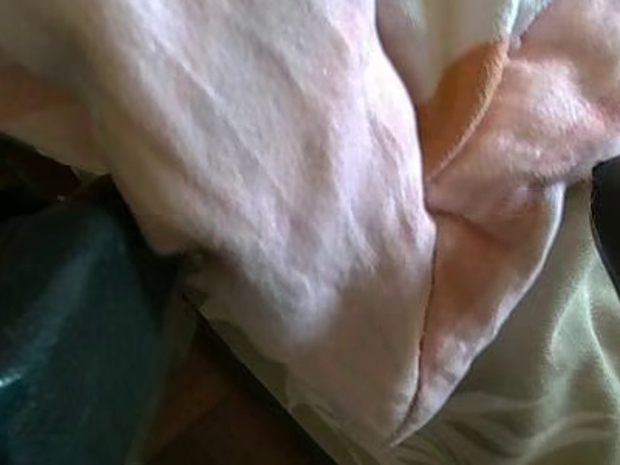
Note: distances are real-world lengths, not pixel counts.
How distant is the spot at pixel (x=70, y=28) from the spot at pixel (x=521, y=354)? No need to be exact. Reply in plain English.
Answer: Around 119mm.
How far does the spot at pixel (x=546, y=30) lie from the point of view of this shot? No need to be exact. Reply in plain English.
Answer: Around 95mm.
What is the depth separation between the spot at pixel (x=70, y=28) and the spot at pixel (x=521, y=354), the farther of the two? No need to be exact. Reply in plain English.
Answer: Approximately 78mm.
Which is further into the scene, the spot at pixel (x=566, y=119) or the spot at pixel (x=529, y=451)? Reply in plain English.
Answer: The more distant is the spot at pixel (x=529, y=451).
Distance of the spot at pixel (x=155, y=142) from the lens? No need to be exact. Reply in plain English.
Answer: Somewhere near 69mm.
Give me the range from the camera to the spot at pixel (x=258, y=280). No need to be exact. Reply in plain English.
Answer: That's 79mm.
